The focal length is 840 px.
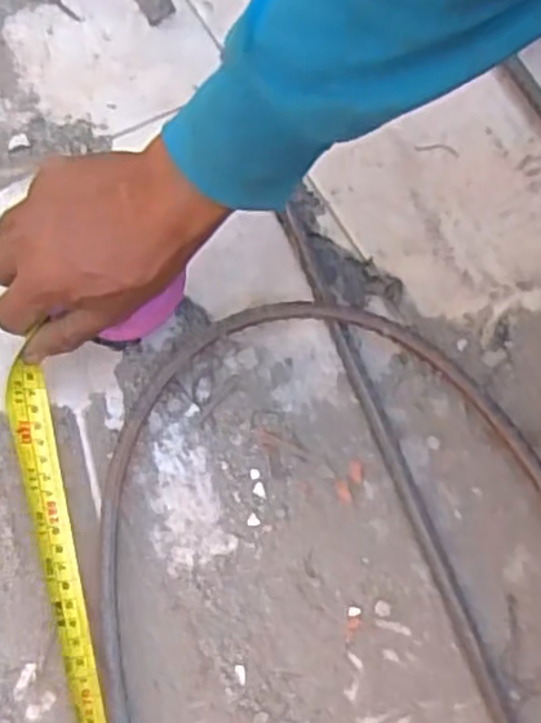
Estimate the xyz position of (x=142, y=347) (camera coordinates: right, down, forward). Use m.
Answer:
(-0.079, -0.008, 0.512)

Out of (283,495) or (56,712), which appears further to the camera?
(283,495)

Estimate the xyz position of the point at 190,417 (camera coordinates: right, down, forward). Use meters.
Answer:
(-0.049, 0.034, 0.500)

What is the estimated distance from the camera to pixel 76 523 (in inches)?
18.02

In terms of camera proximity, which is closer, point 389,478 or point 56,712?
point 56,712

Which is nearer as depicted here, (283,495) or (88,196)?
(88,196)

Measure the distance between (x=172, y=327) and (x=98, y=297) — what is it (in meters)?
0.092

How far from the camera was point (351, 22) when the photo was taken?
350mm

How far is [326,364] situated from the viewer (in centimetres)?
52.3

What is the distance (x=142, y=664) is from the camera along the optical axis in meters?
0.446

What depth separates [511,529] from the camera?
49.4 centimetres

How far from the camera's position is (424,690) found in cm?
45.8

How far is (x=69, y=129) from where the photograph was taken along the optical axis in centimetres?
56.9

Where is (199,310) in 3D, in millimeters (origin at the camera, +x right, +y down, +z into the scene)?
(-46, -32, 528)

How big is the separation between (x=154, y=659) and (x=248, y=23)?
1.064 ft

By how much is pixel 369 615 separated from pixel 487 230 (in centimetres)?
26.4

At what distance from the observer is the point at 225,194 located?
0.409 m

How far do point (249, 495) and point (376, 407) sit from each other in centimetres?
9.2

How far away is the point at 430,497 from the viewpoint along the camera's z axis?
1.628 feet

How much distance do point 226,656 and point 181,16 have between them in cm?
44.7

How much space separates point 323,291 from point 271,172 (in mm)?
143
